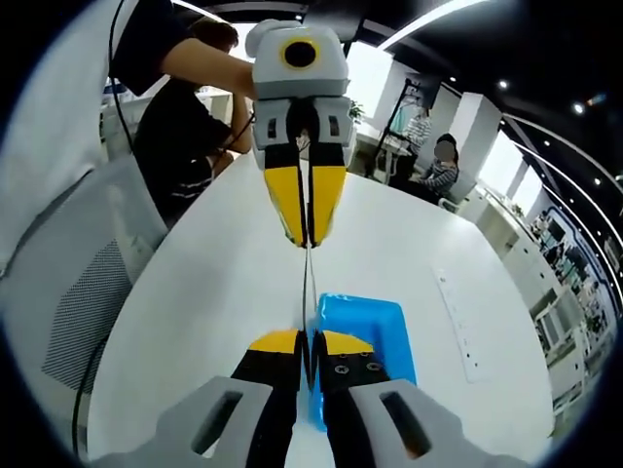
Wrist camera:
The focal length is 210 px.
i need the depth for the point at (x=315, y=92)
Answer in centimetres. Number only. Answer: 14.0
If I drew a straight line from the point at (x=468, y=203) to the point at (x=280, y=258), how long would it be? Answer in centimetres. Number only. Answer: 335.9
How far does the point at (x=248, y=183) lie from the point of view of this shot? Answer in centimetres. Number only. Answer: 50.1
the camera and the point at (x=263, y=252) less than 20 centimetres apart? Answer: No
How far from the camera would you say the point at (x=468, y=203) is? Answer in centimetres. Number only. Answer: 250.9
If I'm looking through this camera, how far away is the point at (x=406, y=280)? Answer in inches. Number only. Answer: 15.3
